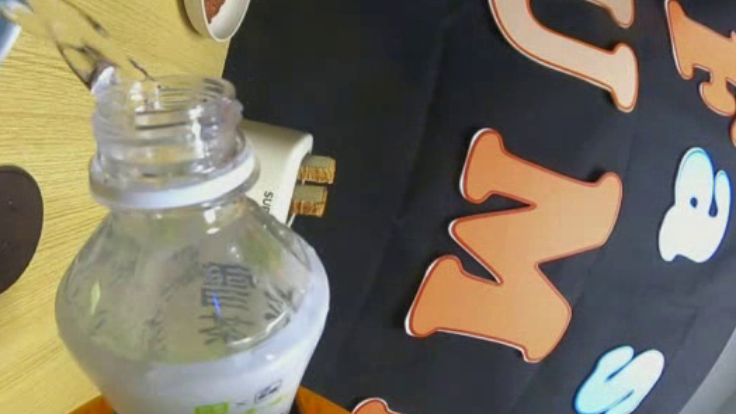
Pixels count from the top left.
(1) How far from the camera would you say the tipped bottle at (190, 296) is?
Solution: approx. 8 centimetres
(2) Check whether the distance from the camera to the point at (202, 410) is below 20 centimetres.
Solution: yep
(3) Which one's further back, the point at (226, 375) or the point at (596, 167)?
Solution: the point at (596, 167)
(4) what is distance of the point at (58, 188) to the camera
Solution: approx. 31 centimetres
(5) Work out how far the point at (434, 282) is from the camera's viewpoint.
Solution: approx. 68 centimetres
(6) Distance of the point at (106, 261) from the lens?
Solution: approx. 7 centimetres
